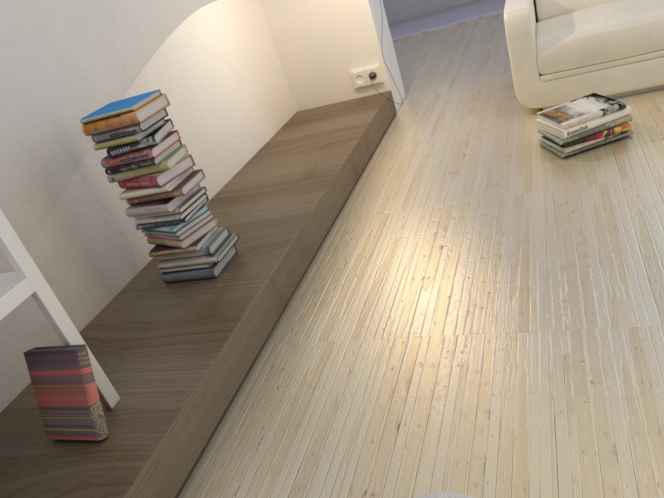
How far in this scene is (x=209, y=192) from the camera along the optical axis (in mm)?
3031

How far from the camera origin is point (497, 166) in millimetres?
2710

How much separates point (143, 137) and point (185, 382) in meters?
0.87

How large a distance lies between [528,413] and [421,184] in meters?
1.55

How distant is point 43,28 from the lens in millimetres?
2158

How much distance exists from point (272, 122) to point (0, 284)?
2518mm

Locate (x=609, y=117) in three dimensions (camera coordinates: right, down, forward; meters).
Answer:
(1.21, -0.57, 2.50)

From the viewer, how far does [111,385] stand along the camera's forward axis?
1679 mm

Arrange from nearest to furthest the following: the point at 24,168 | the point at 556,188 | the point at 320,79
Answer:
1. the point at 24,168
2. the point at 556,188
3. the point at 320,79

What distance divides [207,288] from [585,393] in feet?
4.36

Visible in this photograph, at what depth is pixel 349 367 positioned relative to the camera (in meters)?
1.77

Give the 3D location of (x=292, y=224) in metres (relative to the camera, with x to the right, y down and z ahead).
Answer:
(-0.17, -0.11, 2.43)

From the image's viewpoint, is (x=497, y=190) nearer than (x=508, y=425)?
No

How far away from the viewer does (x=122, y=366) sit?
1.86 metres

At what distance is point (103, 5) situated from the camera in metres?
2.46

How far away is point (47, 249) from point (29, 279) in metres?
0.66

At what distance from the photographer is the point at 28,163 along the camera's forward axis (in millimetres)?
2035

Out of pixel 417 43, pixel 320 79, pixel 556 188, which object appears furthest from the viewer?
pixel 417 43

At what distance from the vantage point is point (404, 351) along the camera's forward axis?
176cm

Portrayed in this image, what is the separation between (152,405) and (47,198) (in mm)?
943

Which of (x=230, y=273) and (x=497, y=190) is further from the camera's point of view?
(x=497, y=190)

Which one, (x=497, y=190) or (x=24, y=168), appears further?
(x=497, y=190)

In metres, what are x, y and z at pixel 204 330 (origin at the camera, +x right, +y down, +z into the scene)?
(-0.42, 0.27, 1.90)
